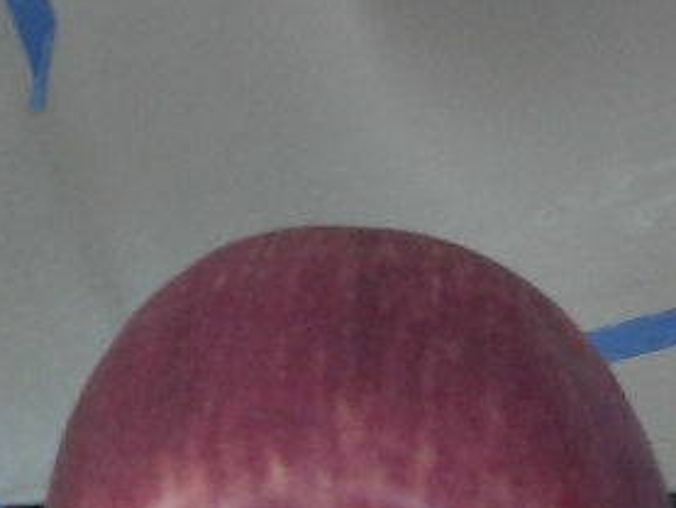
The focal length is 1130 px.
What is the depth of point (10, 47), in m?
0.27
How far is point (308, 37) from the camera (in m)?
0.26
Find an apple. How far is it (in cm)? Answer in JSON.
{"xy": [359, 487], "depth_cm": 11.1}
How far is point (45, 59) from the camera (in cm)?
26.5
